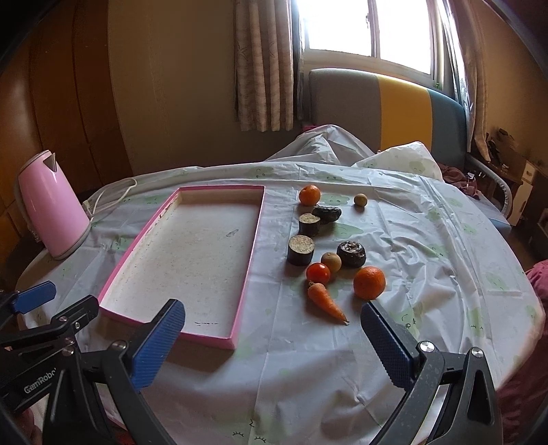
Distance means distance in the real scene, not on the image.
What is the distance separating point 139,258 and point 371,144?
3.819 ft

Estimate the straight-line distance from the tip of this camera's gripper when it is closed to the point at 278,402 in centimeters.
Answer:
11.1

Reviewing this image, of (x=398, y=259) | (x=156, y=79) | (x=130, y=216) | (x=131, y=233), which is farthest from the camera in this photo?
(x=156, y=79)

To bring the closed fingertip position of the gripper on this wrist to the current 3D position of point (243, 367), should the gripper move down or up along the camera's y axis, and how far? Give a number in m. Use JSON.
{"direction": "down", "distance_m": 0.087}

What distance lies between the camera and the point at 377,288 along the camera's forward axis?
0.691ft

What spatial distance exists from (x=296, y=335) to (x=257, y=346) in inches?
1.65

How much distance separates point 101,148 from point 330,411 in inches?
70.73

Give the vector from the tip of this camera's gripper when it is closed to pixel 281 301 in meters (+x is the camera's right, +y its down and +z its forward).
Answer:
(0.009, 0.035, 0.107)

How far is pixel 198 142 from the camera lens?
1.30 m

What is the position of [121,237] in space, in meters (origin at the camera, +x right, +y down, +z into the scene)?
(-0.293, -0.005, 0.335)

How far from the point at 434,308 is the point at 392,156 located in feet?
1.98

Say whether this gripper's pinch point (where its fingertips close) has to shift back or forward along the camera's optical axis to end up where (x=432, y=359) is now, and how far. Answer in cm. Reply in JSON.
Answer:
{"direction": "back", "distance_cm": 7.8}

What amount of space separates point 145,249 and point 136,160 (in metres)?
1.61

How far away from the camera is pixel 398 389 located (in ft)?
0.45

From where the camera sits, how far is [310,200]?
1.232 ft

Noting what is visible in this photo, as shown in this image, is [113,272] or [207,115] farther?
[207,115]

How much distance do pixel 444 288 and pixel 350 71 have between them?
3.834 ft

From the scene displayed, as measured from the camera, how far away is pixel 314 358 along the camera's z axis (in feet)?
0.58

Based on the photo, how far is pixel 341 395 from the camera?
0.14 metres

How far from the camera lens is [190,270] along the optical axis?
0.27 m

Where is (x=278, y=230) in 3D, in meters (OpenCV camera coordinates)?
(0.010, -0.014, 0.339)

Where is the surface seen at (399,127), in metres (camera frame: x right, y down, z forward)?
(0.718, -0.634, 0.905)

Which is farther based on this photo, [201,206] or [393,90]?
[393,90]

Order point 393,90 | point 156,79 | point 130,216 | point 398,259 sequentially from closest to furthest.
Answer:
point 398,259 < point 130,216 < point 393,90 < point 156,79

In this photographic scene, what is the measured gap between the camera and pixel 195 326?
209 mm

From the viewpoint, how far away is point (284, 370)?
171 millimetres

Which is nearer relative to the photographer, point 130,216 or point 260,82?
point 130,216
